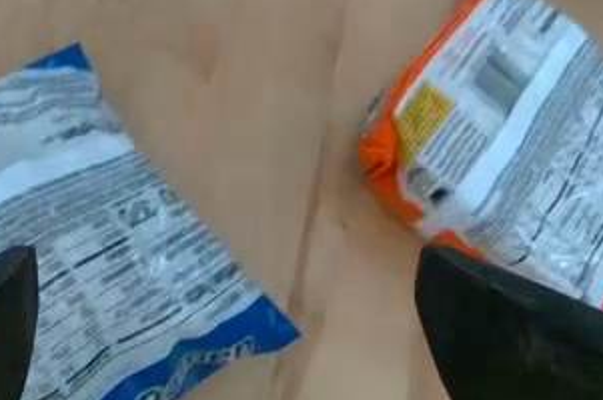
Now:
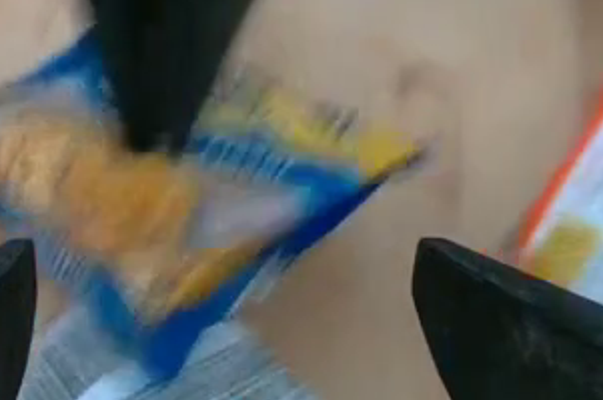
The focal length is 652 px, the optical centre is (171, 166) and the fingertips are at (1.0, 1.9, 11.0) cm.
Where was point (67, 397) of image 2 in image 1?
out of view
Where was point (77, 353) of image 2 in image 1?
out of view
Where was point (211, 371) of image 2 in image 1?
[95, 180]
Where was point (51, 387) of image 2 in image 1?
out of view
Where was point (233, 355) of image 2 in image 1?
[118, 166]
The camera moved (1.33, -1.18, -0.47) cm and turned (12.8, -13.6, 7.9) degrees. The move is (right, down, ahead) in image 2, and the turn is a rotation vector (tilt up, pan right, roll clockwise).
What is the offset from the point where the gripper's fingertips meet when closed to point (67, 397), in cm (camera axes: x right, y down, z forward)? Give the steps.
Same point in image 1: out of view, so can't triangulate
Depth by eye ≈ 16.2 cm
Right of the camera = (x - centre x) × depth / focal length = (67 - 171) × 16.2 / 652 = -2.6 cm
Down from the camera = (y - centre y) × depth / focal length = (397 - 166) × 16.2 / 652 = 5.7 cm
From the fingertips = (right, down, depth) - fingertips = (-2.6, 5.7, 16.2) - (1.0, 1.9, 11.0) = (-3.6, 3.8, 5.2) cm
Would closing now pinch that exact spot? no
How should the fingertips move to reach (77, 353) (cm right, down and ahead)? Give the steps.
Same point in image 1: out of view, so can't triangulate
Depth by eye ≈ 17.2 cm
Right of the camera = (x - centre x) × depth / focal length = (77 - 171) × 17.2 / 652 = -2.5 cm
Down from the camera = (y - centre y) × depth / focal length = (353 - 166) × 17.2 / 652 = 4.9 cm
From the fingertips = (right, down, depth) - fingertips = (-2.5, 4.9, 17.2) - (1.0, 1.9, 11.0) = (-3.5, 3.0, 6.2) cm
Would closing now pinch that exact spot? no
